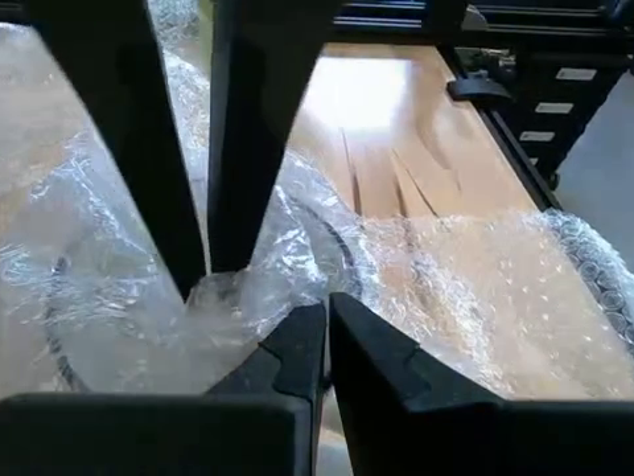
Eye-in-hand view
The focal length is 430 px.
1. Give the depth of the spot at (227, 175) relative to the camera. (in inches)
Around 3.4 in
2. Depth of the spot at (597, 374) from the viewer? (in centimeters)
Around 22.3 cm
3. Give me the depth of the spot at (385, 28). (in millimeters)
Around 463 mm
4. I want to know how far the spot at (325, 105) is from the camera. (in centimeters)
Around 37.7 cm
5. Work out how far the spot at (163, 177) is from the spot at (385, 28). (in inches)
Around 17.4 in
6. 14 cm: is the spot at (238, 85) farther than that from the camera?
Nope
